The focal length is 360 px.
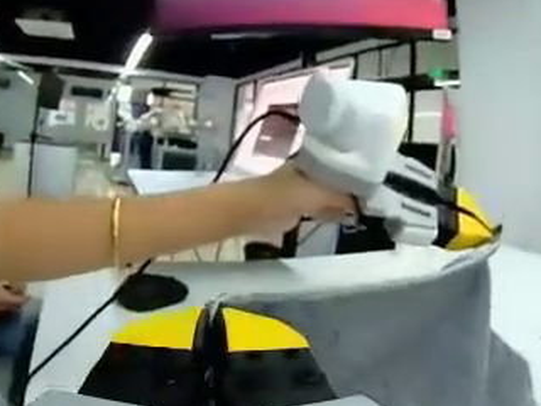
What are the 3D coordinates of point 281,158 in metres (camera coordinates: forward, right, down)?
(0.654, 0.021, -0.081)

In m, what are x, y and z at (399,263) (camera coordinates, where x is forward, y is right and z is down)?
(0.758, 0.290, 0.139)

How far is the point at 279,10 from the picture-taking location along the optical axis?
0.571 m

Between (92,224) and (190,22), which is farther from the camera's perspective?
(190,22)

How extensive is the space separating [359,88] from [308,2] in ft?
1.409

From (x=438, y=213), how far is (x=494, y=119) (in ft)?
8.491

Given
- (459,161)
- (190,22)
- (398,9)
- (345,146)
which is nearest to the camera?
(345,146)

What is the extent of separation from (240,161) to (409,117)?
335.1 centimetres

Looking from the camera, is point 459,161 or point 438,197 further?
point 459,161

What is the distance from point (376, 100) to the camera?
22.1 centimetres

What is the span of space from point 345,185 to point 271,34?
0.463m

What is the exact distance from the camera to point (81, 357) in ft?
0.919

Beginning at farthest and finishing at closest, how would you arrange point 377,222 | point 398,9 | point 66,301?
point 398,9, point 66,301, point 377,222

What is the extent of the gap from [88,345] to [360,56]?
4.605 metres

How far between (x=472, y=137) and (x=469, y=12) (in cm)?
100.3

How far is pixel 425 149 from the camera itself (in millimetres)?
3157

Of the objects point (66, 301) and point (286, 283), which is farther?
point (286, 283)

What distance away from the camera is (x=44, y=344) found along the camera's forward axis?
0.278 metres

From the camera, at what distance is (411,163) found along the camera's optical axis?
297 millimetres

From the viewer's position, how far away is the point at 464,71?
94.49 inches

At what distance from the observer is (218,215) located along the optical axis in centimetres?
26.8

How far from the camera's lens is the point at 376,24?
525mm

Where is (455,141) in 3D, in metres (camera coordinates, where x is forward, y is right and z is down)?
(2.434, 1.424, -0.401)
